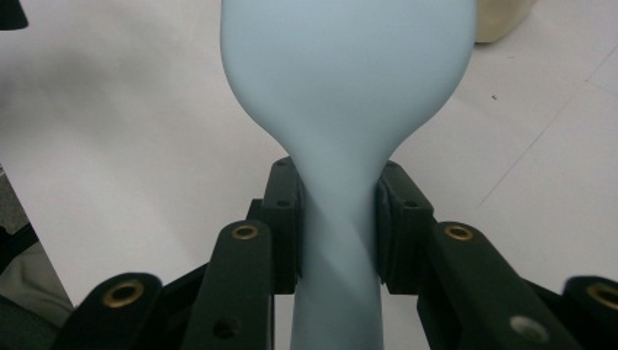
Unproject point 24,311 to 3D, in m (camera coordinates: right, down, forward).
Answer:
(-0.221, 0.105, 0.245)

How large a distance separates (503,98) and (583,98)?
0.05 metres

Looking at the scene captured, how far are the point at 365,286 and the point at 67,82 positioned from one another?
1.009 ft

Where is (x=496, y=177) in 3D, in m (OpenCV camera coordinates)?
(0.116, 0.001, 0.194)

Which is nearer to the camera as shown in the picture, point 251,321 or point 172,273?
point 251,321

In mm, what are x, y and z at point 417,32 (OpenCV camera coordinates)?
(25, -32, 71)

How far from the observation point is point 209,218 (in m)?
0.20

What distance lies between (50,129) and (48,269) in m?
0.11

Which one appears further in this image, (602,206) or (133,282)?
(602,206)

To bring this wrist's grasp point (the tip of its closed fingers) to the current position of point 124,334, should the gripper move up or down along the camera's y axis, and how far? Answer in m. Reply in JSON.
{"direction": "down", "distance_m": 0.017}

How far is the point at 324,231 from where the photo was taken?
87 mm

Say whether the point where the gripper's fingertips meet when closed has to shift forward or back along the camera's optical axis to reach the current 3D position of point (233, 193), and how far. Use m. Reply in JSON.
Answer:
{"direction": "forward", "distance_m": 0.094}

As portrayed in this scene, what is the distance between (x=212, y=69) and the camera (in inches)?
10.21

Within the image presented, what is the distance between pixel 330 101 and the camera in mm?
78

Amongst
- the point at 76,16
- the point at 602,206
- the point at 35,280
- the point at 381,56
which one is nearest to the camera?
the point at 381,56

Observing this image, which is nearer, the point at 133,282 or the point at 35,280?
the point at 133,282

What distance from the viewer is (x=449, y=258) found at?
63 millimetres

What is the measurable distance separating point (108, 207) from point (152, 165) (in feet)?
0.13

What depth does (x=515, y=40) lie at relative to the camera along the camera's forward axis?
0.24 meters

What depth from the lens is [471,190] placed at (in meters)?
0.19

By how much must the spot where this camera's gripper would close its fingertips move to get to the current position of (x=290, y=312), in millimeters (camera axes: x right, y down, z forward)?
(-18, 67, 61)

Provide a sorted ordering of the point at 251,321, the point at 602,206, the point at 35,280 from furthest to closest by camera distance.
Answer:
the point at 35,280, the point at 602,206, the point at 251,321

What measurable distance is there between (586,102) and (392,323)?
197mm

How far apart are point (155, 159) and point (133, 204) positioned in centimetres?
3.5

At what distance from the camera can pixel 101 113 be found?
0.818 feet

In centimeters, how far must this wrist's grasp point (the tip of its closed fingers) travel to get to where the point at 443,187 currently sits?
11.1

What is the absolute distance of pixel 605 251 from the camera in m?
0.17
